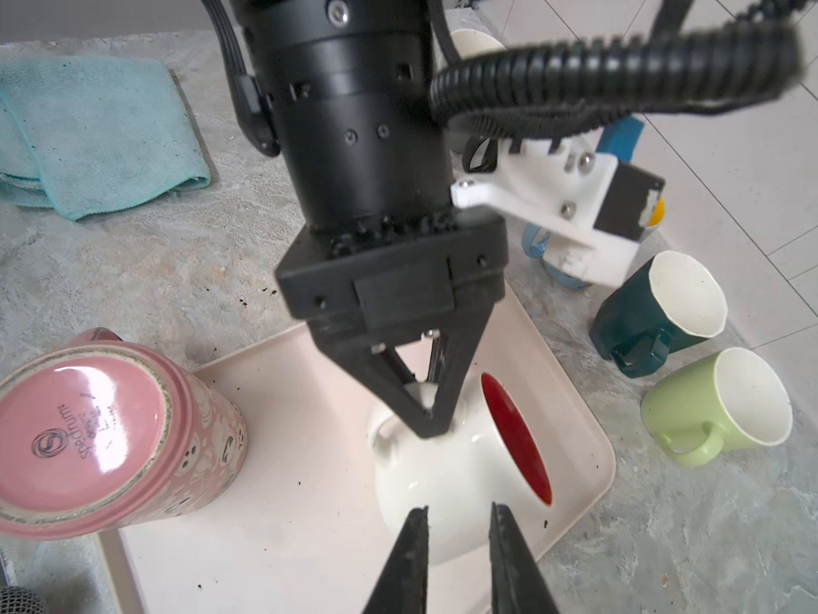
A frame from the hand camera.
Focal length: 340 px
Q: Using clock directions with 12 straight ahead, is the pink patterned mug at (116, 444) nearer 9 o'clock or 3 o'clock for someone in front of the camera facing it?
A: 3 o'clock
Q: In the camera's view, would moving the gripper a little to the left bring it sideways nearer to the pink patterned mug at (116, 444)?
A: yes
